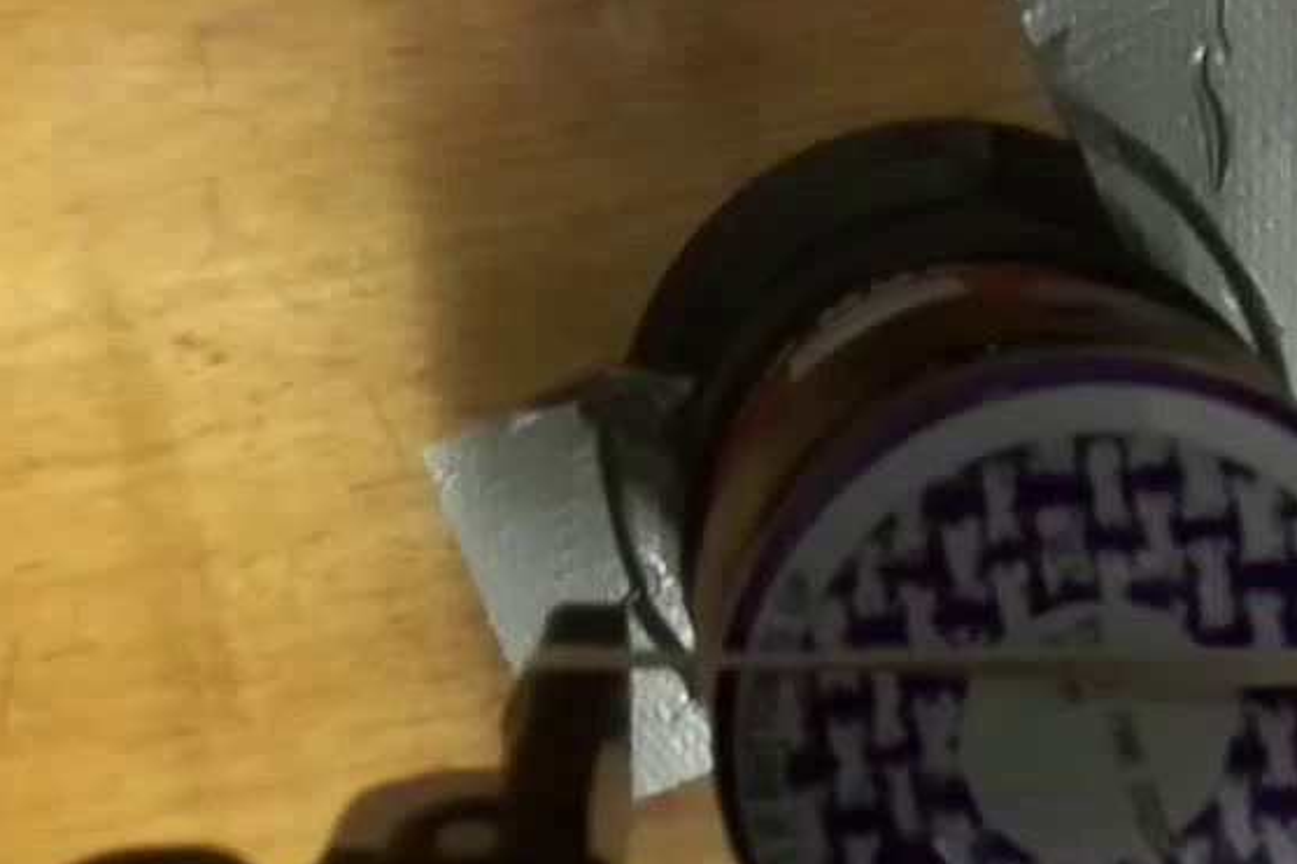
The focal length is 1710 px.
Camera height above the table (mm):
278
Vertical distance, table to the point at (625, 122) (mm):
0
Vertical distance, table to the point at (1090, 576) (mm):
133
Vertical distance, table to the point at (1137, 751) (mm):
133
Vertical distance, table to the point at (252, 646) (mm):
0
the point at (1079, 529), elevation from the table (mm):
133
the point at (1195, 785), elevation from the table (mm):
134
